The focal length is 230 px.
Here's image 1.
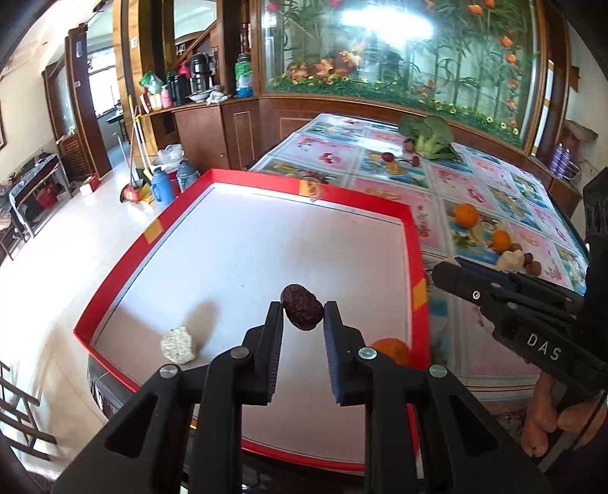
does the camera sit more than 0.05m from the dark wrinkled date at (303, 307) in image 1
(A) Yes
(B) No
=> A
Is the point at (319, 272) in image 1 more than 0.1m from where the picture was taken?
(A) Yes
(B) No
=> A
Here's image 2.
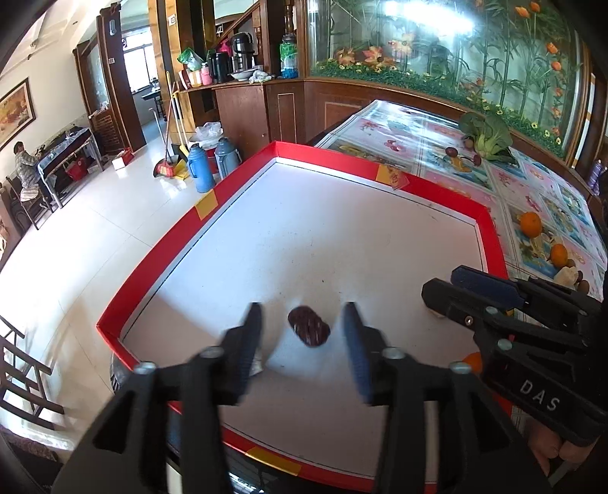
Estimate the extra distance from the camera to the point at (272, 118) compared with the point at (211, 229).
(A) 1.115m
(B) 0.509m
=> A
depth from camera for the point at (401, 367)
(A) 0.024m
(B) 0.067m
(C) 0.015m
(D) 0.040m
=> B
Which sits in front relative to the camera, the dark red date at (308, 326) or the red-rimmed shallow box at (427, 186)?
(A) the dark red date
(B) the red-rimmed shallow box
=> A
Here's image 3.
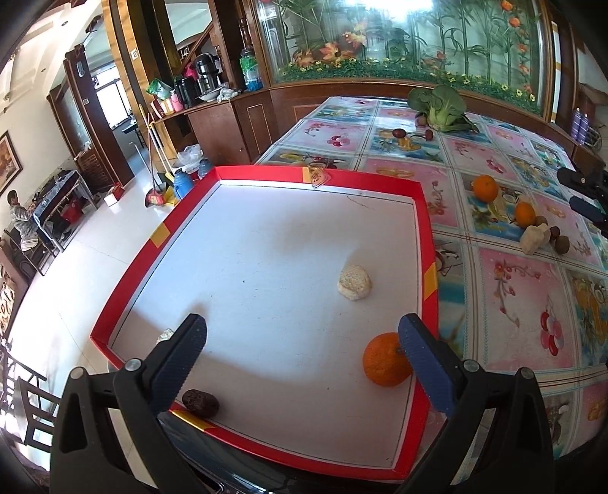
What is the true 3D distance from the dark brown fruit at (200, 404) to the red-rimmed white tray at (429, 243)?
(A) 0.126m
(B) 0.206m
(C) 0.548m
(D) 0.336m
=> B
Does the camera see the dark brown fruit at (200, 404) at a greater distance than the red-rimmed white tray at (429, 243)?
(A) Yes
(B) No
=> B
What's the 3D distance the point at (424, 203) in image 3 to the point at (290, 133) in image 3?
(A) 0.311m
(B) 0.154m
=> A
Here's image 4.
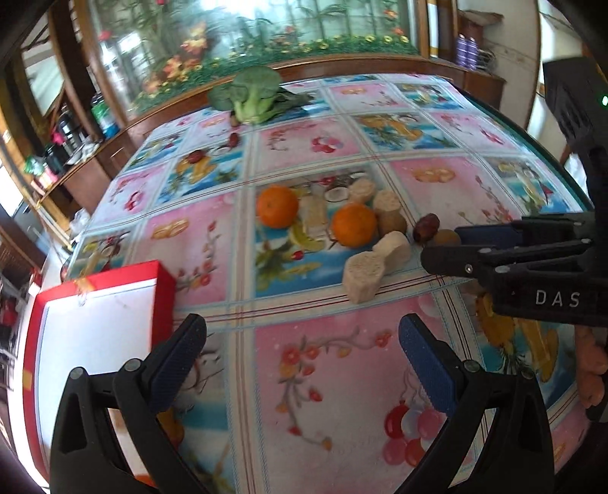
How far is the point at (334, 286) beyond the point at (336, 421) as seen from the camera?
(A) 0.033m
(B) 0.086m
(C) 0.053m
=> C
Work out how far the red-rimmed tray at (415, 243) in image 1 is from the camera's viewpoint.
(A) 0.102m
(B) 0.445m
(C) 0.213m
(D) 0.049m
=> C
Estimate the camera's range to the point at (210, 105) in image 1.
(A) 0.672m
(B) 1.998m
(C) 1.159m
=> C
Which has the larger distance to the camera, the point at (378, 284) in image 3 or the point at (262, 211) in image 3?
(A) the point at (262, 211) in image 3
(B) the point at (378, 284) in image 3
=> A
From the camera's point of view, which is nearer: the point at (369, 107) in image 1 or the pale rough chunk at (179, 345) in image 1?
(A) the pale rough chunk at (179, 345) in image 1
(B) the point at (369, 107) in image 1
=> A
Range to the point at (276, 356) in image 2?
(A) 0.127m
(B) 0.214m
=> A
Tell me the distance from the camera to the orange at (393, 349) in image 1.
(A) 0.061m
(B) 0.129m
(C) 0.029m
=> B
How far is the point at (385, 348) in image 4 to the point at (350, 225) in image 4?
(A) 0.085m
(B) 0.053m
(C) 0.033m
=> A
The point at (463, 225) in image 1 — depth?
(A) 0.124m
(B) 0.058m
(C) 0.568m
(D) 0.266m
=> D
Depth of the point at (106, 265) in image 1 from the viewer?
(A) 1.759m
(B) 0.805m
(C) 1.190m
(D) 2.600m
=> C
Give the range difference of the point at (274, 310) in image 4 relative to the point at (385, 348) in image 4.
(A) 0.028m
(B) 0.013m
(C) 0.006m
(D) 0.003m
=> A
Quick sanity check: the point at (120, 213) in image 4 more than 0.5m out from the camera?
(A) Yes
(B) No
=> B
